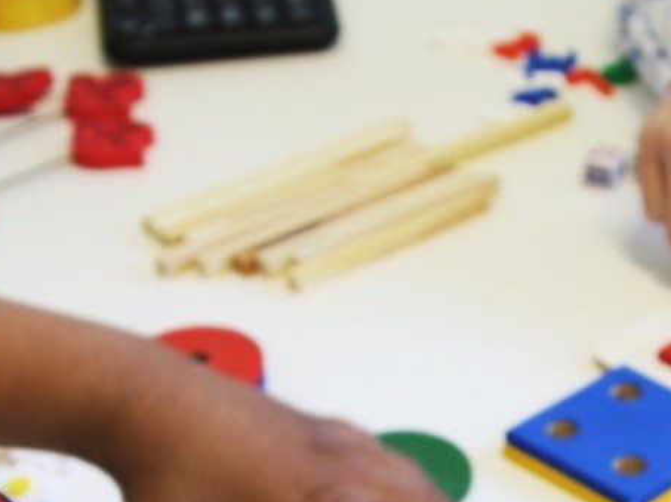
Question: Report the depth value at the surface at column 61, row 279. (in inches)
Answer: Close to 38.4 inches.

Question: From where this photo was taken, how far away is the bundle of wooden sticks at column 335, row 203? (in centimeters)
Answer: 100.5 centimeters from the camera.

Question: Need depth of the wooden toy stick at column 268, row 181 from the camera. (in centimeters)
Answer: Estimated at 102.6 centimeters.

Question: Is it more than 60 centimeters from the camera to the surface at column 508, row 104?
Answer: yes

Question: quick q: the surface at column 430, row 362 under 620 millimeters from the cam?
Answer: no

